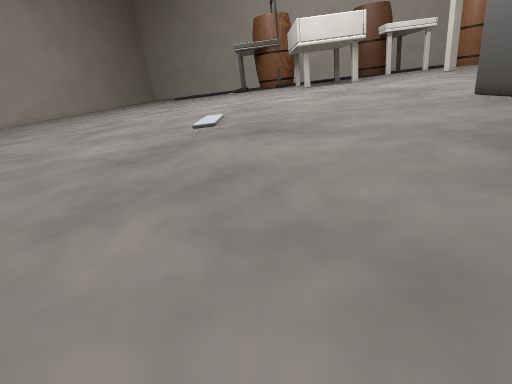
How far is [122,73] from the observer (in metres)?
5.297

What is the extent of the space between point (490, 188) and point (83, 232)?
40.4 centimetres

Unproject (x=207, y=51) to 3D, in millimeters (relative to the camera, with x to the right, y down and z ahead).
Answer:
(-1067, -3091, 6462)

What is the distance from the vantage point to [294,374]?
0.129 meters

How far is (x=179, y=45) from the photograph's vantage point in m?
6.423

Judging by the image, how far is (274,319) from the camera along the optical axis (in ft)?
0.526

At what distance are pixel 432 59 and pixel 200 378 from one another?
8.074 metres

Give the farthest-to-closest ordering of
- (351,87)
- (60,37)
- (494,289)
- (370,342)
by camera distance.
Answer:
(60,37) > (351,87) > (494,289) > (370,342)

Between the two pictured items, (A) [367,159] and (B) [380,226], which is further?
(A) [367,159]

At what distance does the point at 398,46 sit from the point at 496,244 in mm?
5860

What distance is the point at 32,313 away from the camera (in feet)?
0.619

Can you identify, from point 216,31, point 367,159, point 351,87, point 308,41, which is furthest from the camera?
point 216,31

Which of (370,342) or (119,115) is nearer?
(370,342)

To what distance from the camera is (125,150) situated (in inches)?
29.10

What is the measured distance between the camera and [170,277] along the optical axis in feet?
0.682

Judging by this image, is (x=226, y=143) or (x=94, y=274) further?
(x=226, y=143)

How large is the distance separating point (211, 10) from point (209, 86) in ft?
4.961

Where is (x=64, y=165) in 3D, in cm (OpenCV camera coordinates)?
(-42.1, -5.8, 64.7)

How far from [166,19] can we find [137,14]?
612 millimetres

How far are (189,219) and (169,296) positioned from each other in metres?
0.117

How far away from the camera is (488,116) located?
61.0cm

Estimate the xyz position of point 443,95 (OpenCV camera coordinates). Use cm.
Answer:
(67.4, -34.7, 105.6)

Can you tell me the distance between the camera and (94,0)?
4603 millimetres
